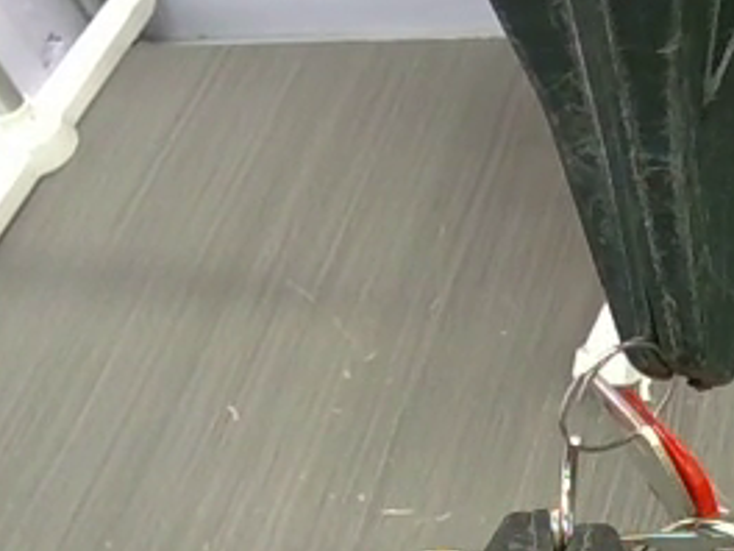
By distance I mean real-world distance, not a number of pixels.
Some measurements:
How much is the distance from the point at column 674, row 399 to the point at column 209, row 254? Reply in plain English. About 344 mm apart.
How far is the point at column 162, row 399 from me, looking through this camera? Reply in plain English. Roughly 693 mm from the viewpoint.
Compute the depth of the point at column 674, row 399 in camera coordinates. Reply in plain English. It's about 553 mm away.
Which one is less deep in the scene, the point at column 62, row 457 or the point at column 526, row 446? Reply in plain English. The nearer one is the point at column 526, row 446.
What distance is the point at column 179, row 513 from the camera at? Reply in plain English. 630 mm.
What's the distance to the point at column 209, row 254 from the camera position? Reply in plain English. Approximately 763 mm.
